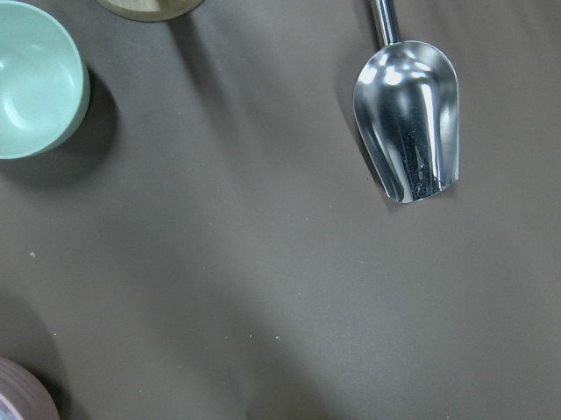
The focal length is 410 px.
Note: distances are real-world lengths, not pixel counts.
how far pixel (111, 133) from pixel (245, 317)
A rough figure will do. Answer: 22 cm.
distance from camera to pixel (542, 117)? A rough figure will do. Answer: 40 cm.
Work out how far pixel (294, 352) is from the camera's viewpoint. A rough figure will do. Answer: 40 cm.
Kindly provide the distance between pixel (294, 352) and pixel (425, 350). A rough figure will do. Answer: 13 cm.
Does the gap between the lens and pixel (111, 133) exceed 20 cm? True or false? Answer: True.
Compute the depth of pixel (425, 350) in camera coordinates. A rough figure will do. Answer: 41 cm.
What's the distance from my viewpoint to pixel (120, 257)? A rough figure will do. Answer: 40 cm.
